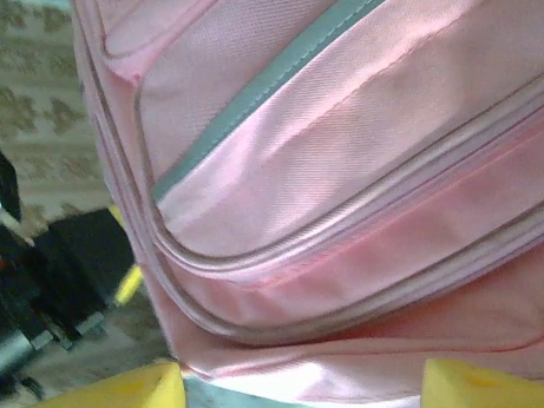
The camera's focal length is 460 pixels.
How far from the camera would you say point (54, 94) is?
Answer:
Point (54, 94) sits about 63.1 cm away.
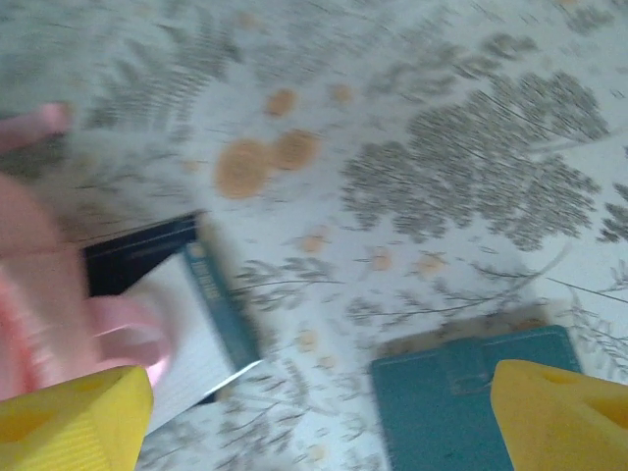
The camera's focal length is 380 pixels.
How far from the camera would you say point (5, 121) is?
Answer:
Point (5, 121) sits about 36.8 cm away.
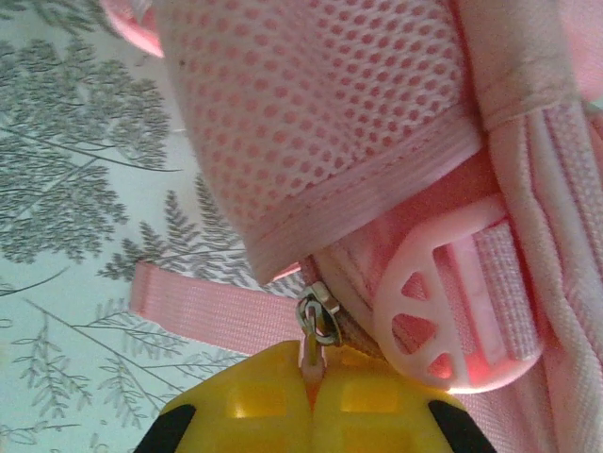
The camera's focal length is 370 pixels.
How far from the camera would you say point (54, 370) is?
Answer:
Point (54, 370) sits about 17.4 cm away.
